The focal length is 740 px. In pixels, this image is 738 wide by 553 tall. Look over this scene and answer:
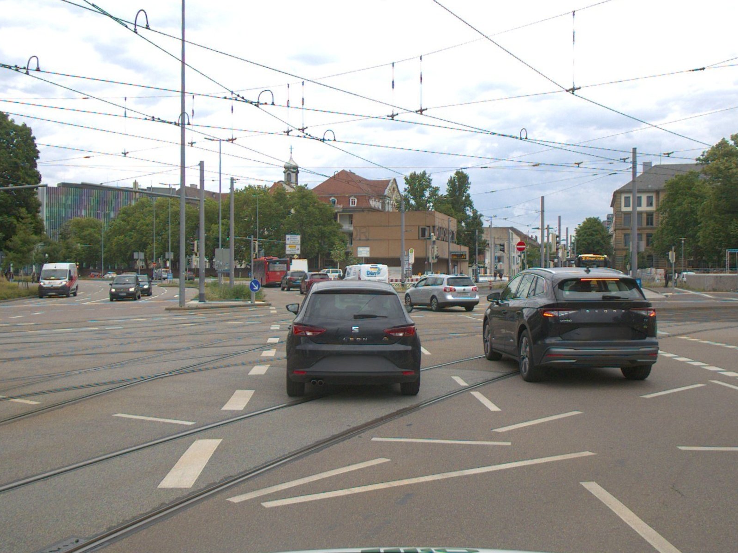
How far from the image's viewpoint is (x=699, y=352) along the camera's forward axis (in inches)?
558

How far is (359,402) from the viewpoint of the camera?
355 inches

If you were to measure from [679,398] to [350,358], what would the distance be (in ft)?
13.4

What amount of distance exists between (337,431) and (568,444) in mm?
2346

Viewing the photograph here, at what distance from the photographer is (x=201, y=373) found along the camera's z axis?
1165 cm

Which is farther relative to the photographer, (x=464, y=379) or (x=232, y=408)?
(x=464, y=379)

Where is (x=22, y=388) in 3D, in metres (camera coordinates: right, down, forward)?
(-4.72, 1.45, 10.23)

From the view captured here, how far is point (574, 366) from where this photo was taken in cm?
986

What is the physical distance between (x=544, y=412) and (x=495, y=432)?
51.0 inches

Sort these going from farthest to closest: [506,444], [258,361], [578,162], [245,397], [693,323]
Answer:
[578,162] > [693,323] > [258,361] > [245,397] > [506,444]

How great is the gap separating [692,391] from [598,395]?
1.27 m

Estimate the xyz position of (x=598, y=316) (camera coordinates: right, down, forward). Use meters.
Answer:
(3.01, 0.50, 9.74)

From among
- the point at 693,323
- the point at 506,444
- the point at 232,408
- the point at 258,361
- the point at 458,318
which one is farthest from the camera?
the point at 458,318

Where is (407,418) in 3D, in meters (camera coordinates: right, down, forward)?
(0.41, 1.46, 8.06)

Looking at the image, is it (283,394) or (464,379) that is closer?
(283,394)

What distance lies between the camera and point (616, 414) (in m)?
8.10

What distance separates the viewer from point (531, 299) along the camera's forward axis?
11.2 meters

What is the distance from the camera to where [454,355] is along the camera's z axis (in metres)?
14.0

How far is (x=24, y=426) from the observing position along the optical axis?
7747 millimetres

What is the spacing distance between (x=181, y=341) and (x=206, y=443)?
10.6 metres

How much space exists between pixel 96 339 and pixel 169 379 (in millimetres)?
7476

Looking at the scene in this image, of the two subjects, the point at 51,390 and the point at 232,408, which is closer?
the point at 232,408

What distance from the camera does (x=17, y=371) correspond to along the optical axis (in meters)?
11.9
